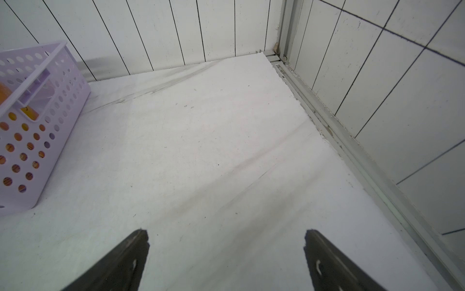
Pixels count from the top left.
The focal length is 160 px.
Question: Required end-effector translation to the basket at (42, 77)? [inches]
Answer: Left by 9.8 inches; up by 2.6 inches; forward by 6.7 inches

